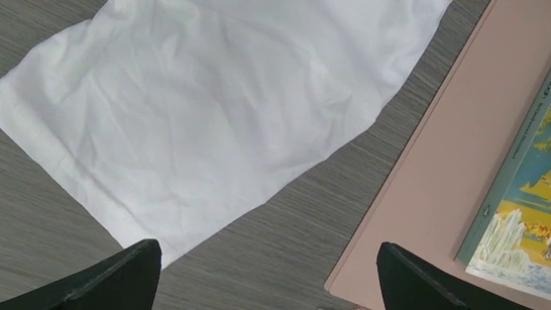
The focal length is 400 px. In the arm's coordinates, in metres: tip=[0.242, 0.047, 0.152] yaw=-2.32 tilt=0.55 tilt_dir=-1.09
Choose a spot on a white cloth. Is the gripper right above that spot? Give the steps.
White cloth: pixel (219, 76)
Going straight down, the gripper lands at: (230, 158)
Gap right in the image ~ -0.006 m
Gap up in the image ~ 0.055 m
Image right, in the arm's axes = (cos(yaw), sin(yaw)) = (cos(-2.32), sin(-2.32)) = (-0.681, -0.732)
Image up, in the arm's axes = (-sin(yaw), cos(yaw)) = (0.732, -0.681)
Move = gap right * image right + gap up * image up = -0.006 * (-0.681, -0.732) + 0.055 * (0.732, -0.681) = (0.044, -0.033) m
Goal = tip + move = (0.242, 0.047) + (0.044, -0.033) = (0.286, 0.014) m
Length of the move = sqrt(0.044**2 + (-0.033)**2) = 0.055 m
Lined up (within 0.02 m)? 0.055 >= 0.02, so no
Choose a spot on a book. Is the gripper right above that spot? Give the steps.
Book: pixel (529, 242)
Going straight down, the gripper lands at: (230, 158)
Gap right in the image ~ 0.232 m
Gap up in the image ~ -0.071 m
Image right, in the arm's axes = (cos(yaw), sin(yaw)) = (cos(-2.32), sin(-2.32)) = (-0.681, -0.732)
Image up, in the arm's axes = (-sin(yaw), cos(yaw)) = (0.732, -0.681)
Move = gap right * image right + gap up * image up = 0.232 * (-0.681, -0.732) + (-0.071) * (0.732, -0.681) = (-0.210, -0.121) m
Goal = tip + move = (0.242, 0.047) + (-0.210, -0.121) = (0.032, -0.074) m
Length of the move = sqrt((-0.210)**2 + (-0.121)**2) = 0.242 m
Lined up (within 0.02 m)? 0.242 >= 0.02, so no
